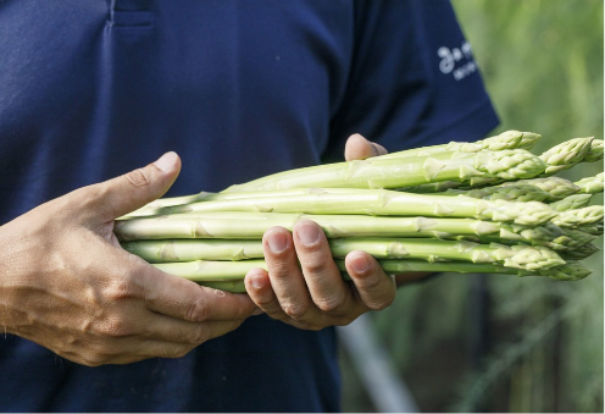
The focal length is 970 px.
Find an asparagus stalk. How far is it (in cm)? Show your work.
Location: (355, 244)
Opposite edges: (128, 248), (564, 263)
Size in pixels = √((564 − 128)² + (263 − 248)²) = 436 px
Real size ≈ 24.0 cm
Depth = focal length × real size ÷ size in pixels = 970 × 24.0 ÷ 436 = 53.4 cm
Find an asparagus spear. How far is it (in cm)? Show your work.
Location: (238, 271)
Opposite edges: (161, 268), (589, 271)
Size in pixels = √((589 − 161)² + (271 − 268)²) = 428 px
Real size ≈ 25.0 cm
Depth = focal length × real size ÷ size in pixels = 970 × 25.0 ÷ 428 = 56.7 cm
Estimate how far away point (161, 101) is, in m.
0.60
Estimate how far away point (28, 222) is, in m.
0.54
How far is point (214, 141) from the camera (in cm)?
61.8
